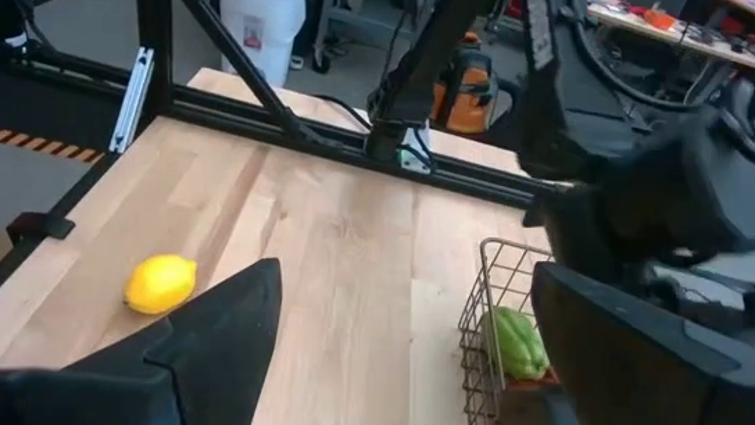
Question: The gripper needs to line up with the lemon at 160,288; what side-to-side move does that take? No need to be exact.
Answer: Left by 21 centimetres.

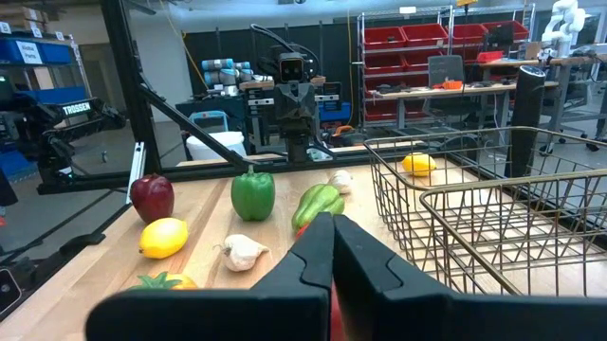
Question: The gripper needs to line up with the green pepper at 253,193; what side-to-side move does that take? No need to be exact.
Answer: Left by 9 centimetres.

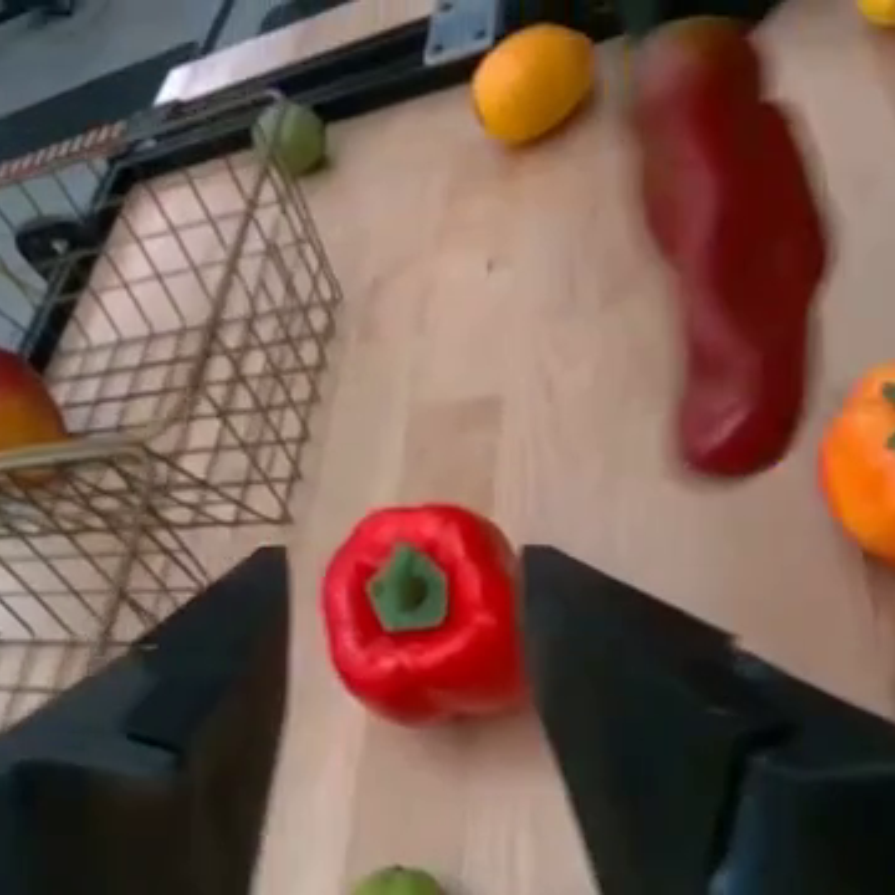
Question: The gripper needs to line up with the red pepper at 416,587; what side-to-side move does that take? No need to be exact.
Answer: Right by 2 centimetres.

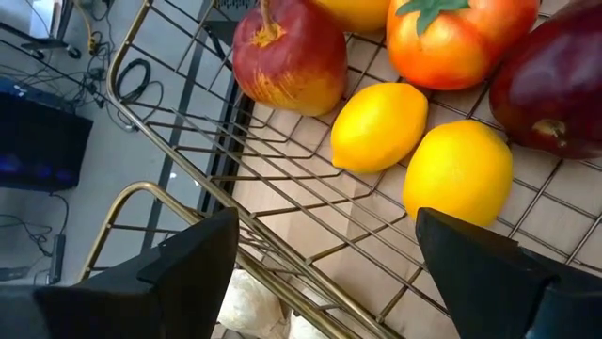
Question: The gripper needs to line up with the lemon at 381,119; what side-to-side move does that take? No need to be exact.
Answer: Right by 4 centimetres.

